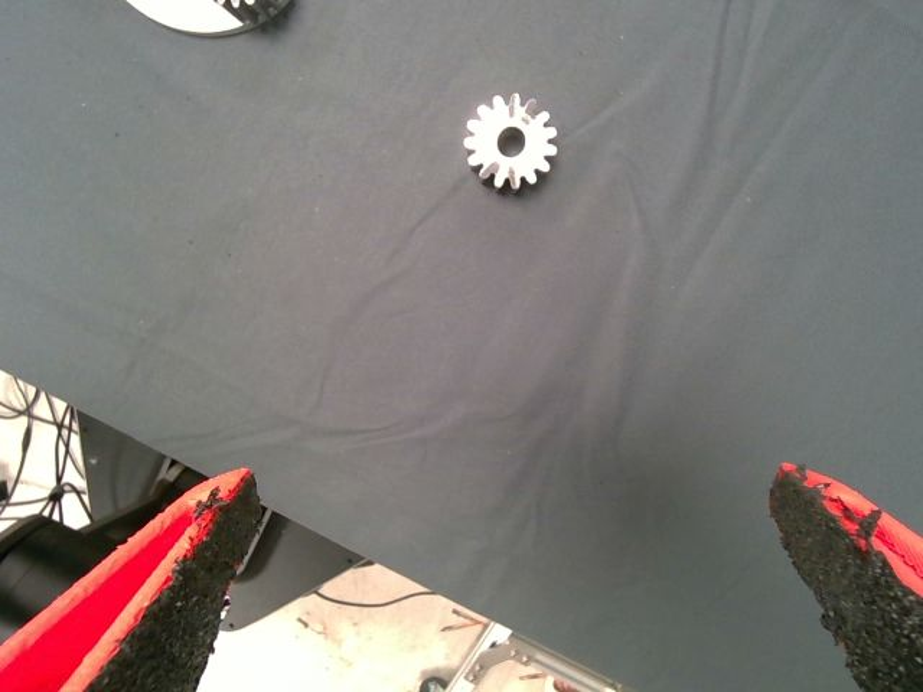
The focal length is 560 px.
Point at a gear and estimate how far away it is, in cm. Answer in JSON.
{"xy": [511, 147], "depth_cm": 32.0}
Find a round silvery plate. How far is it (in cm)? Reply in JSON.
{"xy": [206, 25], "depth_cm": 32.0}
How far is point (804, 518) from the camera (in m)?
0.089
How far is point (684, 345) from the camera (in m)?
0.355
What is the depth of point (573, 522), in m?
0.379
